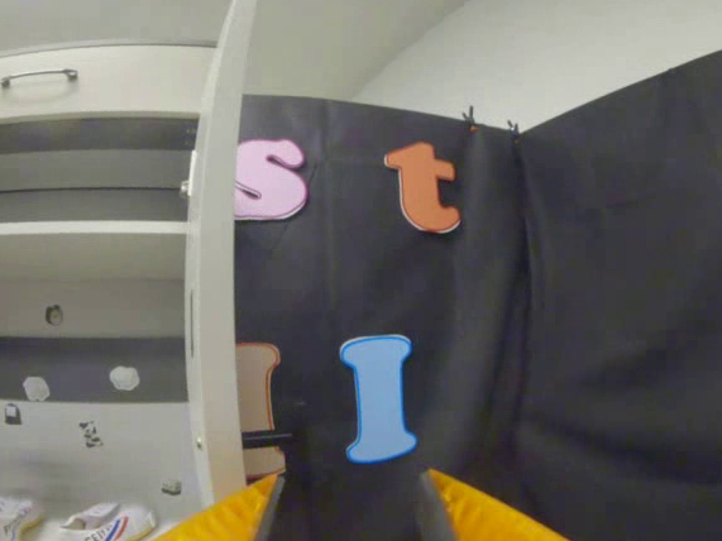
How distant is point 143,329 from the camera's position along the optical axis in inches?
24.80

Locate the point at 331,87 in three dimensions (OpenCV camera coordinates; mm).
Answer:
(-178, -1383, 2435)

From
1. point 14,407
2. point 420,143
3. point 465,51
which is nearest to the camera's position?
point 14,407

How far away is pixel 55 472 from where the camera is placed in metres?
0.478

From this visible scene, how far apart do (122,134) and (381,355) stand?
0.646m

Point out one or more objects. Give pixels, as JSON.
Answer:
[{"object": "drawer", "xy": [39, 85]}]

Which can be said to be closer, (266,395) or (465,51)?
(266,395)

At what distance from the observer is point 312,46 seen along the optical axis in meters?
2.012

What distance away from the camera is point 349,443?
0.742 m

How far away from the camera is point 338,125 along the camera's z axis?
100.5 centimetres

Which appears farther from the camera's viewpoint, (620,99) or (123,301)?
(620,99)

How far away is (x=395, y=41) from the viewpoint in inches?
79.12

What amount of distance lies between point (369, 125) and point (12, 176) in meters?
0.855

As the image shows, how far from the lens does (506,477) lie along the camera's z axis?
0.826 meters

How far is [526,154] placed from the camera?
3.635 feet

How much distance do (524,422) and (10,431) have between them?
1128mm

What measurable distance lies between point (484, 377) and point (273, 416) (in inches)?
17.68

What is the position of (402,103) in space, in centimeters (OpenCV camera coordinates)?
(22.7, -101.8, 198.4)
